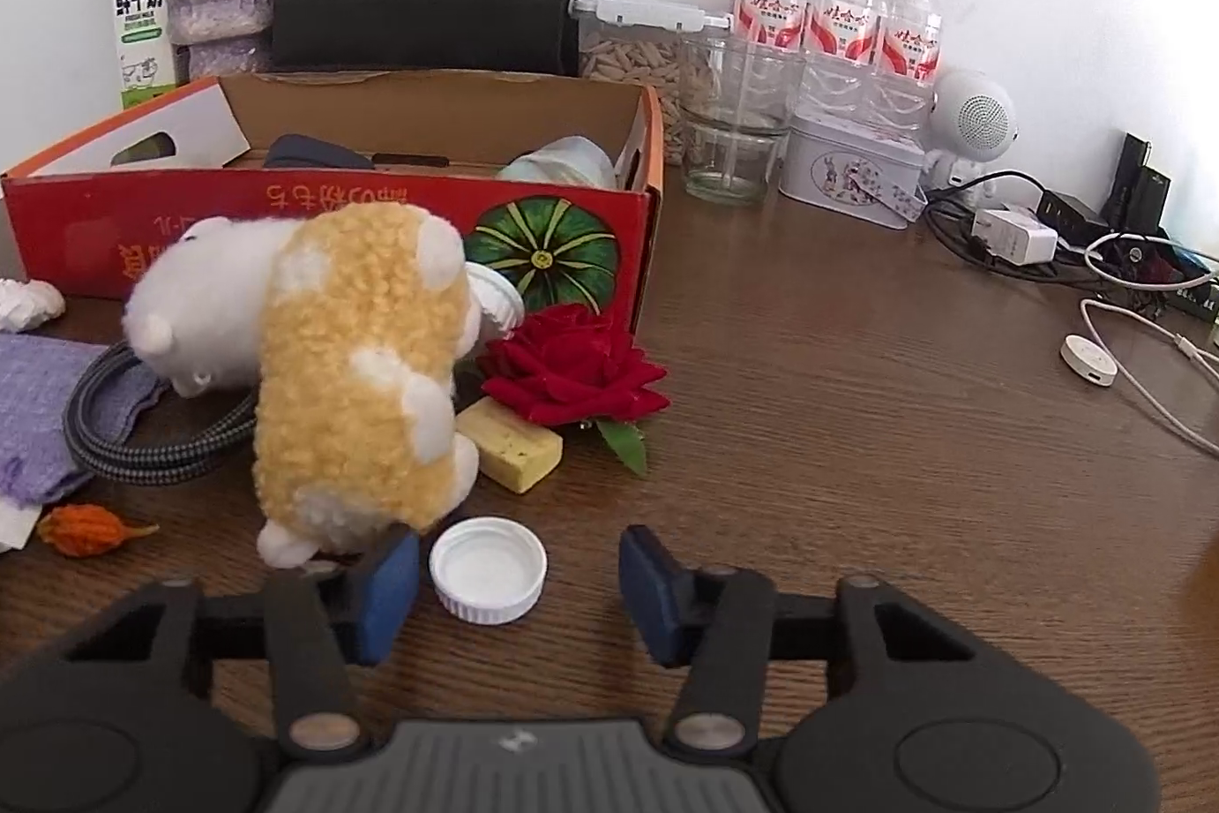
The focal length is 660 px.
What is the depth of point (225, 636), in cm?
8.3
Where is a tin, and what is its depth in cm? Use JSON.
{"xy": [854, 171], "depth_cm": 41.2}
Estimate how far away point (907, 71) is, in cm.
42.4
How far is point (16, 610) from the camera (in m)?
0.146
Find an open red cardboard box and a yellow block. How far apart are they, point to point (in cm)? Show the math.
Open red cardboard box: at (78, 233), depth ≈ 26.1 cm
Yellow block: at (510, 445), depth ≈ 19.9 cm
Gap across the image ≈ 23.1 cm
Depth gap = 26.1 − 19.9 = 6.2 cm
Straight-line distance = √(gap across the image² + depth gap²) = √(23.1² + 6.2²) = 23.9 cm
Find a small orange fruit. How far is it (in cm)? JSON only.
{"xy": [82, 530], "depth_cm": 16.0}
